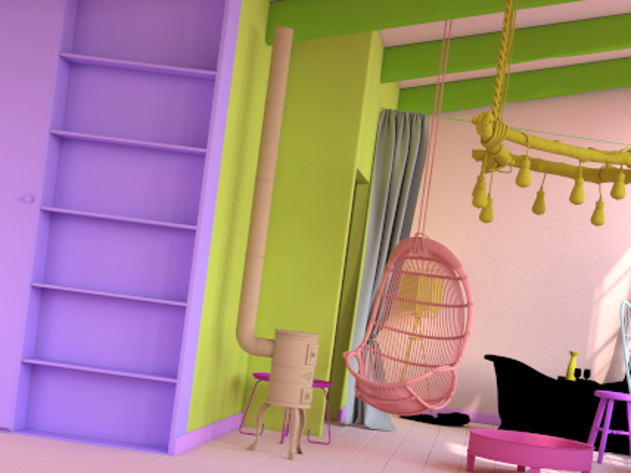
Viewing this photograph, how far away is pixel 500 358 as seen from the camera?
39.0 feet

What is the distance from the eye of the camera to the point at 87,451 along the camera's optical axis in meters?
7.72

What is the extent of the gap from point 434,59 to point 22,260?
4.43 m

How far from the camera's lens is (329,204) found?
10144 mm

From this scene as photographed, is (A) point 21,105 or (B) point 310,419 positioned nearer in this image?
(A) point 21,105

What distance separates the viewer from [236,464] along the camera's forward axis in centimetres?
792

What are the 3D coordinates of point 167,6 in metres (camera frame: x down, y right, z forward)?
(-1.42, -0.91, 8.37)

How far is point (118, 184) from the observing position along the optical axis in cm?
835

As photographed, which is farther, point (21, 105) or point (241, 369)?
point (241, 369)

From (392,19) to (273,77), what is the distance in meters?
1.01

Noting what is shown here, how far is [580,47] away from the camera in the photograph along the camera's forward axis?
433 inches

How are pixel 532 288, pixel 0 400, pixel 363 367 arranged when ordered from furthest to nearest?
pixel 532 288 > pixel 363 367 > pixel 0 400

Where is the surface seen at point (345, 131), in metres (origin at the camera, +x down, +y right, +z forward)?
(-0.80, 0.24, 10.16)

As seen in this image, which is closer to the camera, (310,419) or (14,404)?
(14,404)

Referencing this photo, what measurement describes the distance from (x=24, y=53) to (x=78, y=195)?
0.91m

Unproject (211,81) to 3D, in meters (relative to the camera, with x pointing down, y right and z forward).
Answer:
(-0.96, -0.64, 8.31)

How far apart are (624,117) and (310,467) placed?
21.0 ft

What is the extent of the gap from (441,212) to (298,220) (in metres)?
3.42

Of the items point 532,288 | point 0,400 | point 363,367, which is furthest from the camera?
point 532,288

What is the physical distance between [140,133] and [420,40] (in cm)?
355

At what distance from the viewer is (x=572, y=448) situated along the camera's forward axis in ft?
30.3

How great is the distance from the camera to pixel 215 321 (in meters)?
8.78

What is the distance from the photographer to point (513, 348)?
13104mm
